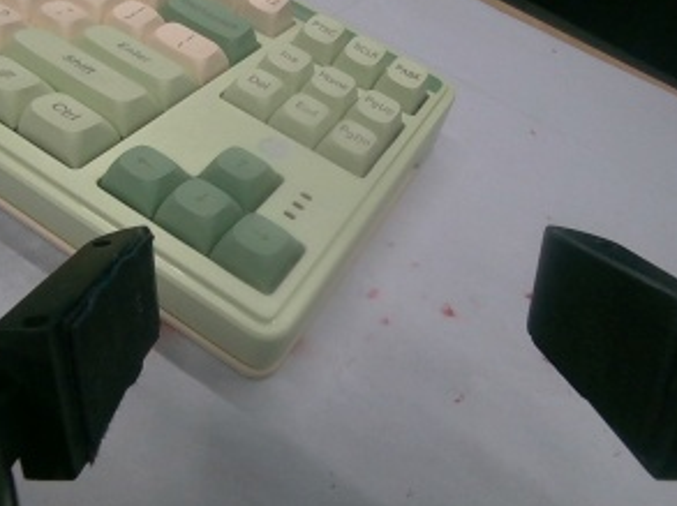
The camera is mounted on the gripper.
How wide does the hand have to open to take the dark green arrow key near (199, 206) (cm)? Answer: approx. 1.7cm
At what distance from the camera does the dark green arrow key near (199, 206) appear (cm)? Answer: approx. 13.2cm
